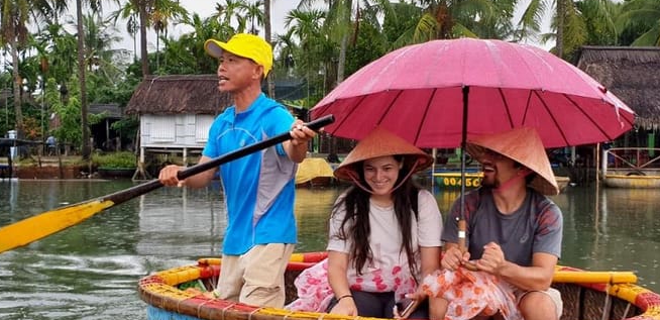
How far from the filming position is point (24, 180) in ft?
87.4

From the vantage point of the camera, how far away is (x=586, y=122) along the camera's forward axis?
4.00 metres

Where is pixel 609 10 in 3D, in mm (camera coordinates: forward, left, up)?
(24898, -8611, 4607)

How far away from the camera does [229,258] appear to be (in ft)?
12.3

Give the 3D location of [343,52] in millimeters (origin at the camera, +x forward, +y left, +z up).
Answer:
(27057, -457, 3597)

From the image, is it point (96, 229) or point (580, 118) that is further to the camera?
point (96, 229)

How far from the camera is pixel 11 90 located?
38467mm

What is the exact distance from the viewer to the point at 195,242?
1075 centimetres

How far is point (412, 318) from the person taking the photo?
3472 mm

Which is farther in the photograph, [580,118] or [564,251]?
[564,251]

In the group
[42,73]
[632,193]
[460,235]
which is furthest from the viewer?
[42,73]

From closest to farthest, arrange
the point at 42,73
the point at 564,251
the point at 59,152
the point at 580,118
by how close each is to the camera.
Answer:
the point at 580,118
the point at 564,251
the point at 59,152
the point at 42,73

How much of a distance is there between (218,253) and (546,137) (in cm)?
599

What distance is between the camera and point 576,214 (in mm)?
15163

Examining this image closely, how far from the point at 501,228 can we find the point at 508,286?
25cm

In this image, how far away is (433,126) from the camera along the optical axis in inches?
171

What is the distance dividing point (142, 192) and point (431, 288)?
154cm

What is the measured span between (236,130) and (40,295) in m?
4.12

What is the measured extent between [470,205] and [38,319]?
3964mm

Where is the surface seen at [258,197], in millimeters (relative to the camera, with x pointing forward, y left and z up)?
(3621, 322, -169)

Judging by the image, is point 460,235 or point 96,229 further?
point 96,229

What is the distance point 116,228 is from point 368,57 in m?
19.7

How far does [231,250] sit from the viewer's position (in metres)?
3.71
